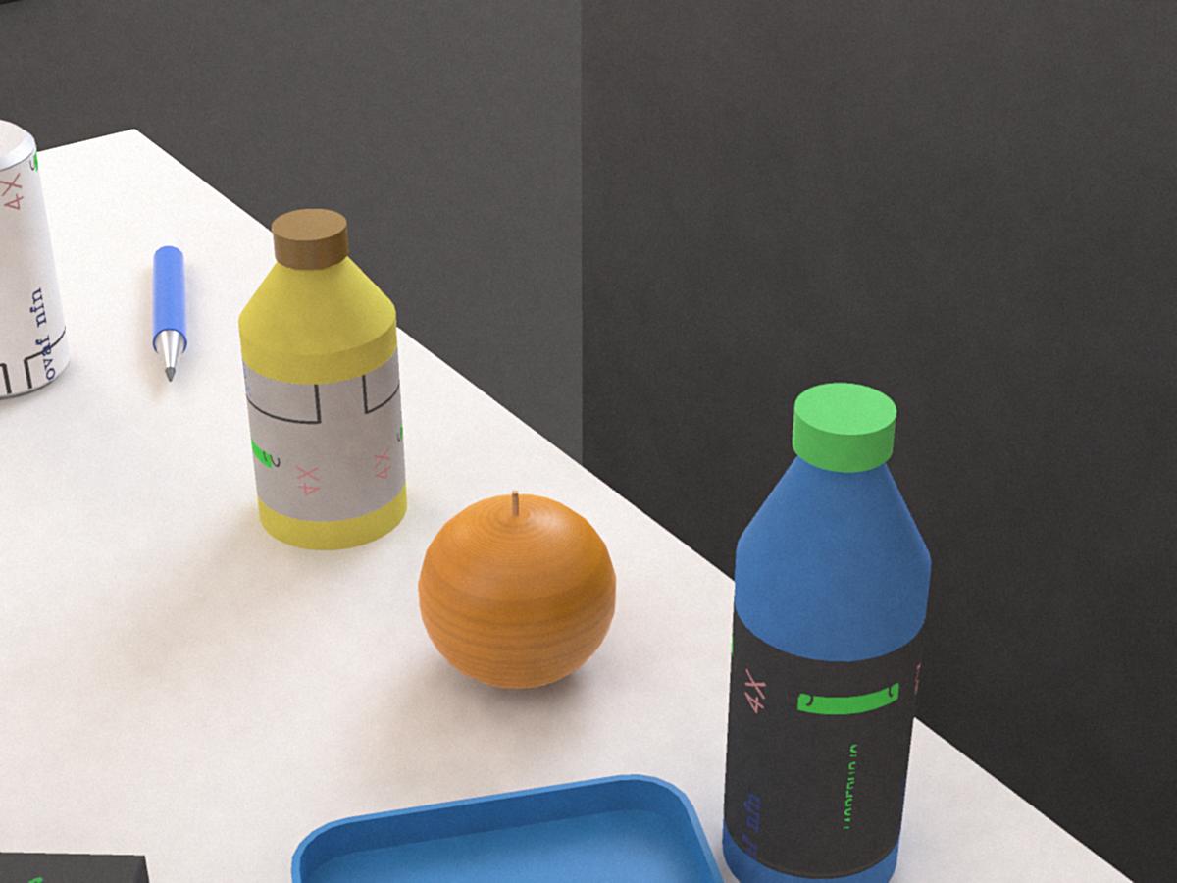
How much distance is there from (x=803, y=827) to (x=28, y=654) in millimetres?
324

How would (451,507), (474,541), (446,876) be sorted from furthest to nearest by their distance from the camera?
1. (451,507)
2. (474,541)
3. (446,876)

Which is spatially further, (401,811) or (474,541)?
(474,541)

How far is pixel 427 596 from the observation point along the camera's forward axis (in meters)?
0.706

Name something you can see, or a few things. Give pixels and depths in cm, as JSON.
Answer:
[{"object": "marker", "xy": [169, 302], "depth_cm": 96.6}]

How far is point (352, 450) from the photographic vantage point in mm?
785

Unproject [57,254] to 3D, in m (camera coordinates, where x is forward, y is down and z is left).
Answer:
(1.051, -0.104, 0.295)

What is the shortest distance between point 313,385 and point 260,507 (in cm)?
8.1

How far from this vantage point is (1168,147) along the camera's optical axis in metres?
0.984

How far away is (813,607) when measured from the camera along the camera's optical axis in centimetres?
56.6

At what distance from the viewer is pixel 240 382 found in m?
0.930

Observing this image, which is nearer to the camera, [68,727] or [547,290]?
[68,727]

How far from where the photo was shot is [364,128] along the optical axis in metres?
2.787

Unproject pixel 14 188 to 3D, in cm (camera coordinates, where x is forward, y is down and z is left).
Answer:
(86.8, -11.6, 26.4)

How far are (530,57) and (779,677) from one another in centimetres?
255.4

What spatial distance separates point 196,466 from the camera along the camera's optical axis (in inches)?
34.04

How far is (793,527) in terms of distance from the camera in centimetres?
56.8

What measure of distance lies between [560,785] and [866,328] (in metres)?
0.635
